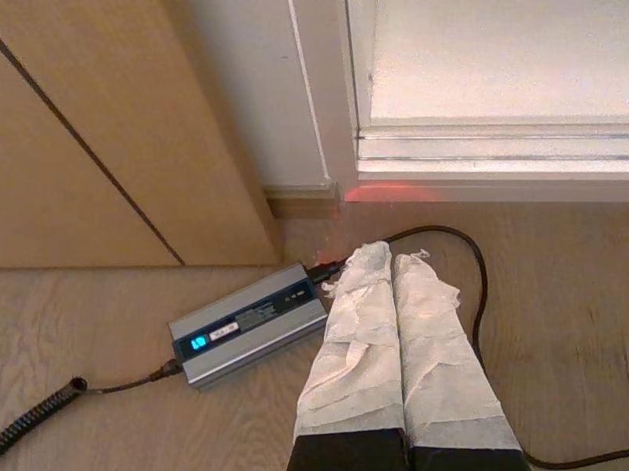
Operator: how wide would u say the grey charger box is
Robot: It measures about 0.110 metres.
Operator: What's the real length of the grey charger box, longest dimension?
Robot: around 0.223 metres
